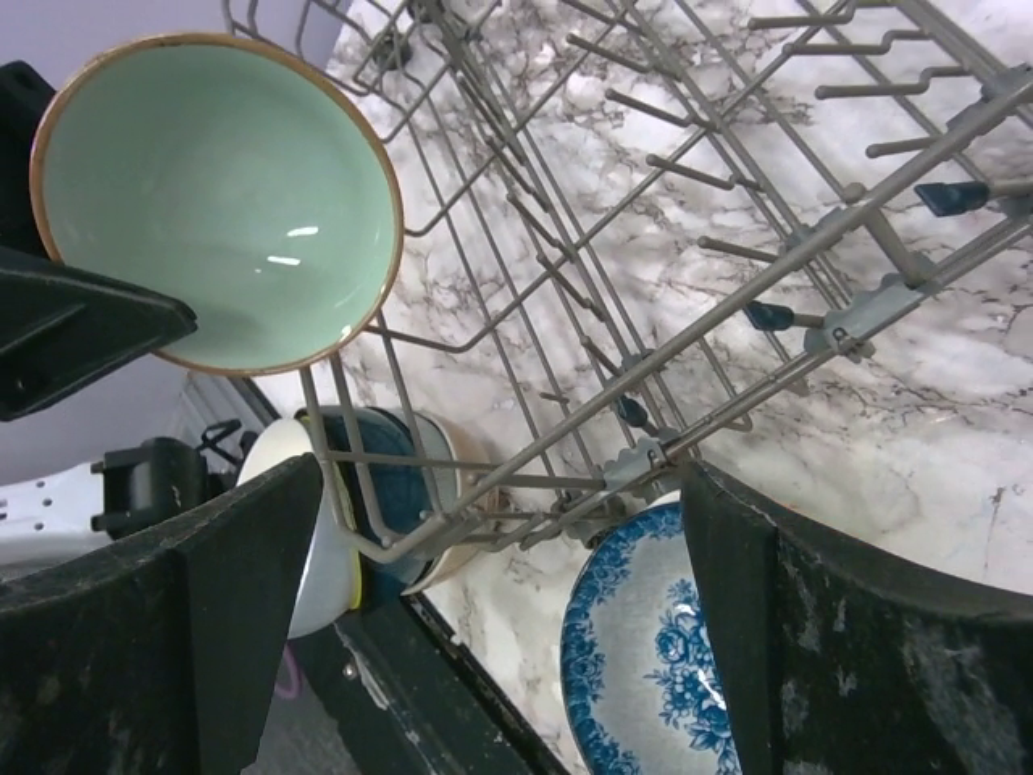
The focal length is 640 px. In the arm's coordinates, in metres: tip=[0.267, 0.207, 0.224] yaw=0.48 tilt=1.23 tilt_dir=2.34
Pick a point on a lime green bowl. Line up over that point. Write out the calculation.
Lime green bowl: pixel (210, 176)
Spot straight below the gripper: (791, 514)
Error right in the picture ≈ -0.114 m
Error up in the picture ≈ 0.117 m
Picture right, in the arm's axes = (cos(yaw), sin(yaw)) = (cos(0.48), sin(0.48)) = (0.887, 0.462)
Picture up, in the arm's axes = (-sin(yaw), cos(yaw)) = (-0.462, 0.887)
Move = error right · picture right + error up · picture up = -0.114 · (0.887, 0.462) + 0.117 · (-0.462, 0.887) = (-0.155, 0.051) m
New position = tip + move = (0.267, 0.207) + (-0.155, 0.051) = (0.112, 0.258) m
Length of the move = √((-0.155)² + 0.051²) = 0.163 m
Lined up to begin with (within 0.02 m)? 0.163 ≥ 0.02, so no
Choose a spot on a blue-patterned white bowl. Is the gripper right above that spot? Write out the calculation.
Blue-patterned white bowl: pixel (648, 714)
Spot straight below the gripper: (791, 514)
Error right in the picture ≈ -0.049 m
Error up in the picture ≈ -0.084 m
Picture right, in the arm's axes = (cos(yaw), sin(yaw)) = (cos(0.48), sin(0.48)) = (0.887, 0.462)
Picture up, in the arm's axes = (-sin(yaw), cos(yaw)) = (-0.462, 0.887)
Move = error right · picture right + error up · picture up = -0.049 · (0.887, 0.462) + (-0.084) · (-0.462, 0.887) = (-0.005, -0.097) m
New position = tip + move = (0.267, 0.207) + (-0.005, -0.097) = (0.262, 0.110) m
Length of the move = √((-0.005)² + (-0.097)²) = 0.097 m
Lined up (within 0.02 m)? 0.097 ≥ 0.02, so no
